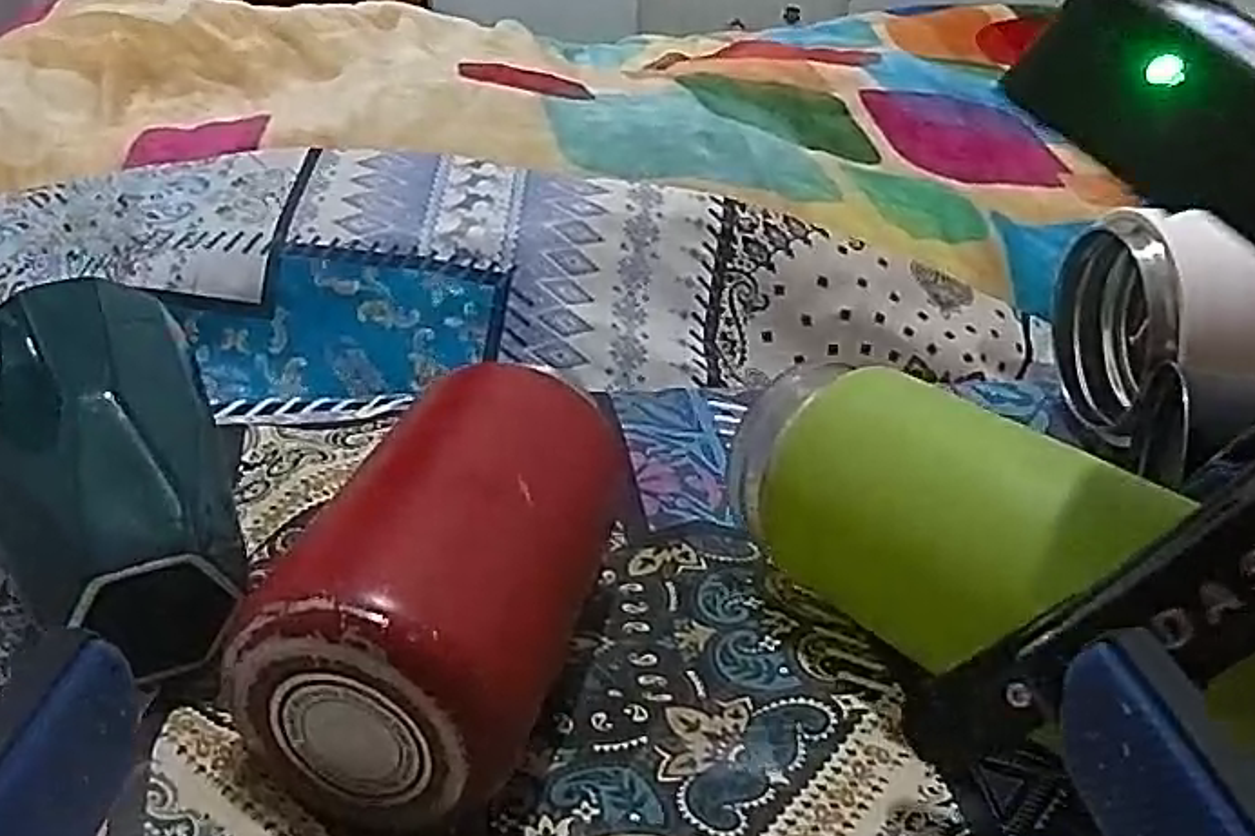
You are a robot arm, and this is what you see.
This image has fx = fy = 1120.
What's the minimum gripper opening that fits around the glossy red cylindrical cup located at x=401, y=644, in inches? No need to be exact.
About 2 inches
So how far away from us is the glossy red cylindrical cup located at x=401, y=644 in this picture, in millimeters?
About 182 millimeters
